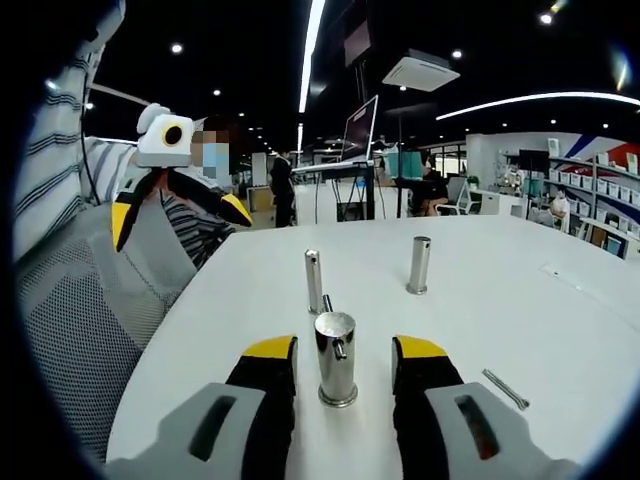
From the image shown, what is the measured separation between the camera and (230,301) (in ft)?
0.735

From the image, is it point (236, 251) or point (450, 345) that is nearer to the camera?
point (450, 345)

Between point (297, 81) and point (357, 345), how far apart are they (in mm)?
4002

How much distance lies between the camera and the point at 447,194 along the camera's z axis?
2.031m

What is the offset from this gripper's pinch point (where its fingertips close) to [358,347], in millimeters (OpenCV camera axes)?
(16, 22, 33)

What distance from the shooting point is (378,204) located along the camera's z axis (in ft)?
6.843

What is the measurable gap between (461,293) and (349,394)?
187 millimetres

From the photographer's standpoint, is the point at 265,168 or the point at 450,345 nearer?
the point at 450,345

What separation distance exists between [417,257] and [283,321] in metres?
0.157

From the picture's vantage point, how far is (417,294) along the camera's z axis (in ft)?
0.752

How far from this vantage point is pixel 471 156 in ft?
15.130

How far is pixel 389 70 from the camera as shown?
2.276m

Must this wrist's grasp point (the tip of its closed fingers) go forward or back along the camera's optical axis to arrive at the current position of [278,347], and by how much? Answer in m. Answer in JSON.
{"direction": "back", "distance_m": 0.032}

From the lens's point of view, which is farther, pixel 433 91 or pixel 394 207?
pixel 433 91

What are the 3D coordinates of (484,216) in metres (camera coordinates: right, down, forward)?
(0.613, -0.116, 0.702)

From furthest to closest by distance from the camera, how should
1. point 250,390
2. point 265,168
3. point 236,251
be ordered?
point 265,168
point 236,251
point 250,390

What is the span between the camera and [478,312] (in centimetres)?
18.0

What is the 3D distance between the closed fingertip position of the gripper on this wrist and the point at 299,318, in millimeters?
84

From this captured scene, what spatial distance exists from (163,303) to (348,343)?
0.275m

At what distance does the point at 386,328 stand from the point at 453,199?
7.697 ft

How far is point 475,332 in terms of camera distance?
15.3 centimetres

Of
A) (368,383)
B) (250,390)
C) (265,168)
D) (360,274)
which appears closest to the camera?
(250,390)

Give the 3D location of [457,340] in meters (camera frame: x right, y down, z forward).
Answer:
(0.108, 0.084, 0.150)

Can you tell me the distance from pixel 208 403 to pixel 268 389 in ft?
0.080

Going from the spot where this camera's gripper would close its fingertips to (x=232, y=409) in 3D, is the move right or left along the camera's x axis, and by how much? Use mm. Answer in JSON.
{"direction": "left", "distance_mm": 37}

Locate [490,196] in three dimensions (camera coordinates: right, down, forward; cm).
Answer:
(242.5, -75.3, 257.4)

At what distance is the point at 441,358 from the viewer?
0.075 m
